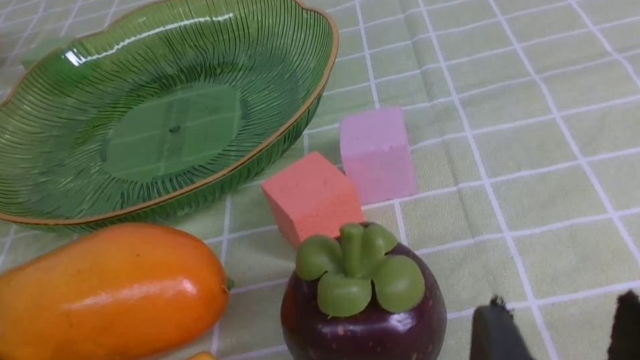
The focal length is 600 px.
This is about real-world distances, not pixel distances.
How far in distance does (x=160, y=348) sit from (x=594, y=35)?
0.32 metres

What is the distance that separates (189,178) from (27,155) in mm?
125

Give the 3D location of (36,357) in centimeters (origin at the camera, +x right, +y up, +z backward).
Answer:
(-12.3, -7.7, -26.2)

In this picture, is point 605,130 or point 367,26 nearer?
point 605,130

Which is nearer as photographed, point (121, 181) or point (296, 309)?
point (296, 309)

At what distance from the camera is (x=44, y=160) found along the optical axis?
426mm

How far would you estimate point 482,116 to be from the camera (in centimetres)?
35.9

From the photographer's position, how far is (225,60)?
1.571 feet

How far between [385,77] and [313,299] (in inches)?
9.23

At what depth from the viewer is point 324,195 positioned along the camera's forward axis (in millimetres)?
290

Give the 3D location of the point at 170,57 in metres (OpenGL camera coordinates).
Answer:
(-0.120, 0.098, -0.491)

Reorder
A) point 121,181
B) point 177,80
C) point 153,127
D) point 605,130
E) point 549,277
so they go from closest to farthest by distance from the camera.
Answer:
1. point 549,277
2. point 605,130
3. point 121,181
4. point 153,127
5. point 177,80

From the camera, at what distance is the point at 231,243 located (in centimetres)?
33.3

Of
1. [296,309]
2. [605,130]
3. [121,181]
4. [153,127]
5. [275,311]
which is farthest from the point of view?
[153,127]

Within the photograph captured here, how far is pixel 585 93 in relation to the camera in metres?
0.35

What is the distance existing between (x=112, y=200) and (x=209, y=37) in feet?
0.54

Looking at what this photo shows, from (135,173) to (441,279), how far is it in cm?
22.5

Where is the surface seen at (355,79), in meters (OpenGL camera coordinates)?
(0.025, 0.070, -0.425)

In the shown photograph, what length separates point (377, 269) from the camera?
0.693 ft

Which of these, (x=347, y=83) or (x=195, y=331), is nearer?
(x=195, y=331)

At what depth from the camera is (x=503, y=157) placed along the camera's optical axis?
0.33 metres

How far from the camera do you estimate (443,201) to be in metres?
0.32

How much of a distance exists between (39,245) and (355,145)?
0.696 ft
